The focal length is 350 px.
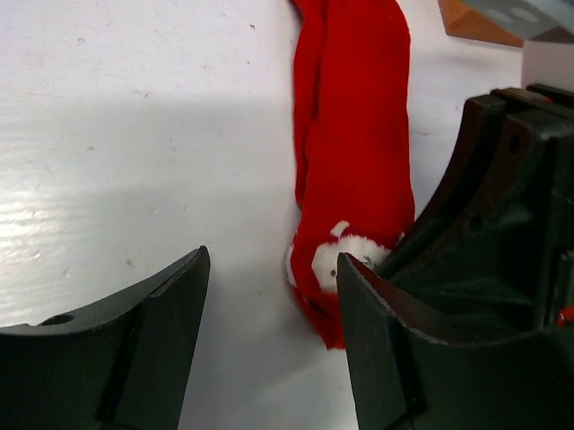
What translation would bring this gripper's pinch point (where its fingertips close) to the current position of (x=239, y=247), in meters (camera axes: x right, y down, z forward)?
(-0.017, -0.003, 0.023)

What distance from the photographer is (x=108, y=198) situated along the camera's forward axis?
14.8cm

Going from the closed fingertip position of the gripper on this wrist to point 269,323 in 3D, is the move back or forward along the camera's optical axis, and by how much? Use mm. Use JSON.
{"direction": "forward", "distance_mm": 24}

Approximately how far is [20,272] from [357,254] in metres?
0.15

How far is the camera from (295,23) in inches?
8.35

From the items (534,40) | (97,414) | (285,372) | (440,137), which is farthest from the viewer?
(440,137)

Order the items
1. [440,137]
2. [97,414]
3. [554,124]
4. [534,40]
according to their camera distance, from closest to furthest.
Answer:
1. [97,414]
2. [554,124]
3. [534,40]
4. [440,137]

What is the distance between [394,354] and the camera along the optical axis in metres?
0.07

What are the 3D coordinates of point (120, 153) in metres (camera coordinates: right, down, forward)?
(-0.072, -0.028, 0.152)

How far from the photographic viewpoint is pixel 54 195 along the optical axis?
0.453 ft

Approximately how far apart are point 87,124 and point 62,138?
1.2cm

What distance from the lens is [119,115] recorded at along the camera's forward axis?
0.15 m

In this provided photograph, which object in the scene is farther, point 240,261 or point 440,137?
point 440,137

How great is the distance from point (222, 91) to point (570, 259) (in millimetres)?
168

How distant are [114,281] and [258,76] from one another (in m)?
0.13

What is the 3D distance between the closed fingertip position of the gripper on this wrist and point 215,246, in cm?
3.2

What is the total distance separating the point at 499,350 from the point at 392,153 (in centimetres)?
18.3

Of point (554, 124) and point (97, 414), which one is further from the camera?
point (554, 124)

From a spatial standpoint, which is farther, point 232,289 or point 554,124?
point 232,289

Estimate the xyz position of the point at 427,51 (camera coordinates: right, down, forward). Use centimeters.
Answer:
(11.1, -13.1, 27.4)

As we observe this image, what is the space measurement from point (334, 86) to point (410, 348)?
16.6 cm

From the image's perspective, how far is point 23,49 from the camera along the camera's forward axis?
14.1cm

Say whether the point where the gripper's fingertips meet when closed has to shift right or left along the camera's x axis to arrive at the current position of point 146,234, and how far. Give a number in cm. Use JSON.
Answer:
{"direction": "left", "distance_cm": 5.5}

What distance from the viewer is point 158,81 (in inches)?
6.51

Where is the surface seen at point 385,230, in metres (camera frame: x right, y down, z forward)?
(0.056, 0.007, 0.196)

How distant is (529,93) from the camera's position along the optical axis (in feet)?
0.47

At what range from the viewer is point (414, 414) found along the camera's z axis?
0.215 feet
